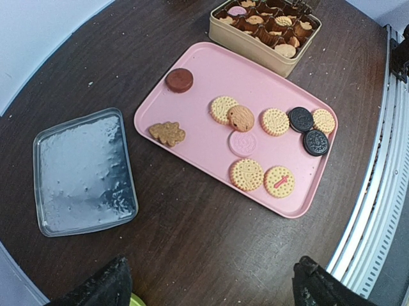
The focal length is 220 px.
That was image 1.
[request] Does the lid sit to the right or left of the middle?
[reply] left
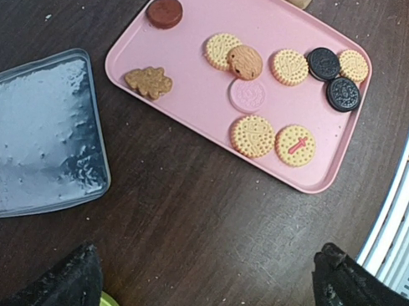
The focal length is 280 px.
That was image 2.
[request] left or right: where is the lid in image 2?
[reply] left
